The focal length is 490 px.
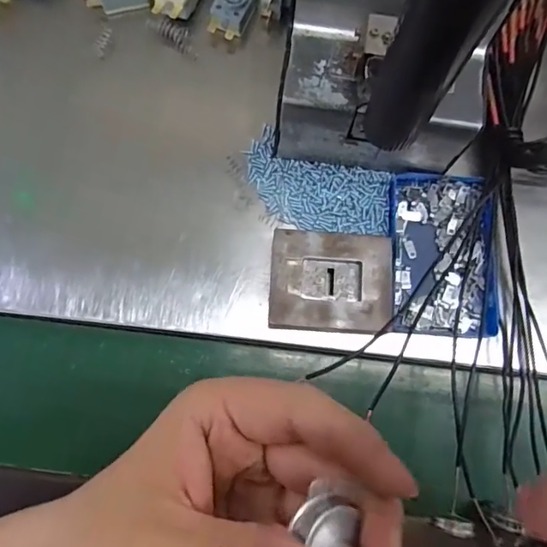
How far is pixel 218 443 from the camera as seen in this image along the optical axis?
168 millimetres

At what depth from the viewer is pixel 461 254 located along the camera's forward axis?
1.120ft

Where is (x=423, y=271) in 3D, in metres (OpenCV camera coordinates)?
(0.105, -0.002, 0.344)

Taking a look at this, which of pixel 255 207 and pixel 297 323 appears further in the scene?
pixel 255 207

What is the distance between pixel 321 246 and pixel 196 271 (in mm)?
90

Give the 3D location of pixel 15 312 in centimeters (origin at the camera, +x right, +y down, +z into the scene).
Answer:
(-17.9, 2.7, 33.7)

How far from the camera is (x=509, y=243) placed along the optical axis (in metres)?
0.337

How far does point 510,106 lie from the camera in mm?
353

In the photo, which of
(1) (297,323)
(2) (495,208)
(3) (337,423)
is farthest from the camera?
(2) (495,208)

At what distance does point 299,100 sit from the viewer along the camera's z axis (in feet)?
0.949

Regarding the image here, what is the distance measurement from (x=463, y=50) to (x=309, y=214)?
166mm

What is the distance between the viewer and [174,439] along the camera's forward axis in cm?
17.2

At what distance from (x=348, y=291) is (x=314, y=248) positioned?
3.7 cm

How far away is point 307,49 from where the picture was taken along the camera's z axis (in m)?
0.296

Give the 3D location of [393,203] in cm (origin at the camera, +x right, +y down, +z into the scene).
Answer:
(8.6, -5.0, 35.0)

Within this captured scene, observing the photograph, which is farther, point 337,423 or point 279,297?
point 279,297

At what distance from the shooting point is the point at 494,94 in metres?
0.348

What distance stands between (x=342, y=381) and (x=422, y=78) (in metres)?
0.213

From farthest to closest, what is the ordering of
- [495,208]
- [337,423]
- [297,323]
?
[495,208]
[297,323]
[337,423]

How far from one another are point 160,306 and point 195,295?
2.5 centimetres

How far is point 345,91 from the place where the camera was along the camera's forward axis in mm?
290

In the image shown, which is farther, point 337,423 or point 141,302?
point 141,302

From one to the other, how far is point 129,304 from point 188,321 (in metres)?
0.042
